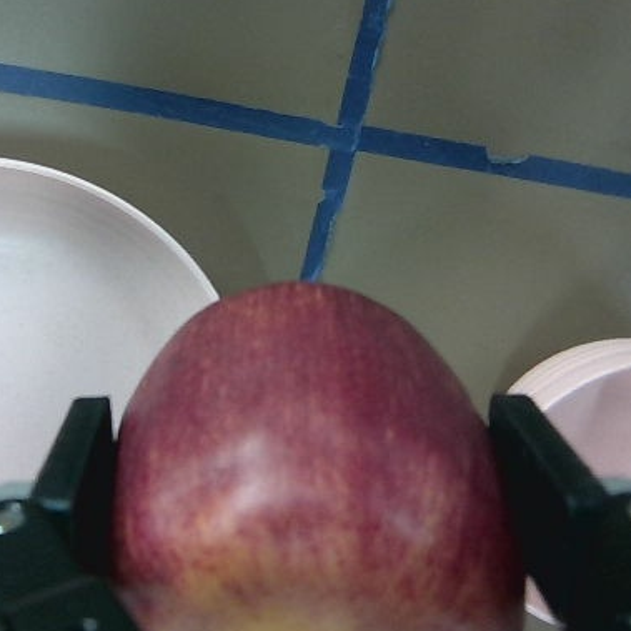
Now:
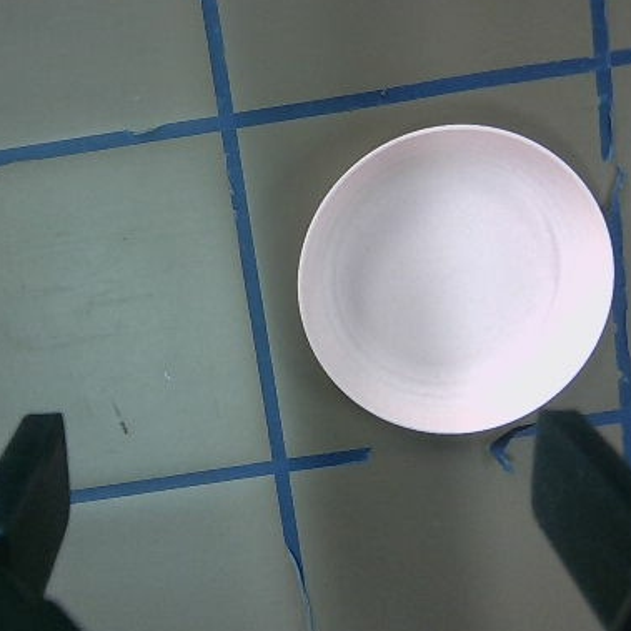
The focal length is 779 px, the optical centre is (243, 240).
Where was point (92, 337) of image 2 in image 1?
out of view
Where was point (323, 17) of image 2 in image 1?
out of view
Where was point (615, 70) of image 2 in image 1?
[361, 158]
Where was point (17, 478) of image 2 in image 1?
on the gripper
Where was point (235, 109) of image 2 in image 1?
out of view
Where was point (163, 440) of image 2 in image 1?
out of view
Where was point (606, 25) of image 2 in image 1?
[366, 81]
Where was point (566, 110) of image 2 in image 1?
[264, 193]
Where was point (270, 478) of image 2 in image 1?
out of view
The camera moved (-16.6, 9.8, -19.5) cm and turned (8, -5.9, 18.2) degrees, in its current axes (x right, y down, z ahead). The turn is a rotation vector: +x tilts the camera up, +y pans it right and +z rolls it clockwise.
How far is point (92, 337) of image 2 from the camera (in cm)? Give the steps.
Same point in image 1: out of view, so can't triangulate
Depth by eye ≈ 51.8 cm
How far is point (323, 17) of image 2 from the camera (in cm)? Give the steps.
Same point in image 1: out of view, so can't triangulate
Depth by eye ≈ 48.3 cm
